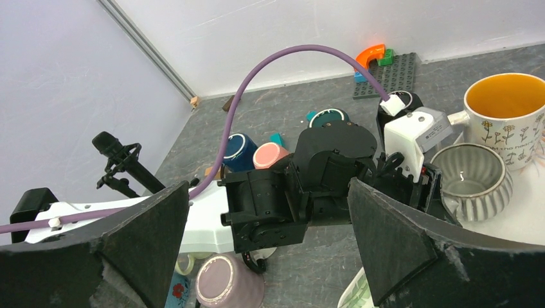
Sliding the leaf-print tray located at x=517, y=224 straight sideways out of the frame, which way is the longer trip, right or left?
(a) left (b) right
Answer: (a) left
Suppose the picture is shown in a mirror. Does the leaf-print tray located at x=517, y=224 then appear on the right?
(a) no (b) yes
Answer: (a) no
